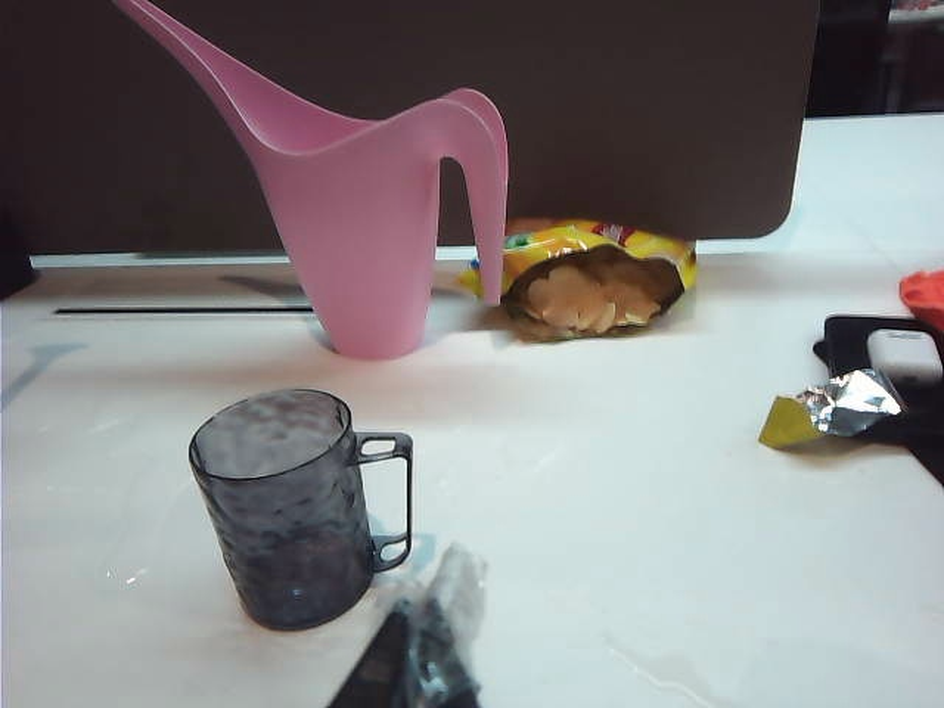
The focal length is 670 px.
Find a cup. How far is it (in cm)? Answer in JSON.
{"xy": [288, 506], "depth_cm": 30.6}
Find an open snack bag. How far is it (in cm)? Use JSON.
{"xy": [590, 288], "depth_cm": 61.5}
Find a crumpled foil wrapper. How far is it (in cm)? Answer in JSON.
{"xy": [835, 410], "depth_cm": 42.5}
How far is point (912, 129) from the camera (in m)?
1.220
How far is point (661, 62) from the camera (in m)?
0.641
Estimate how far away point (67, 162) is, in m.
0.787
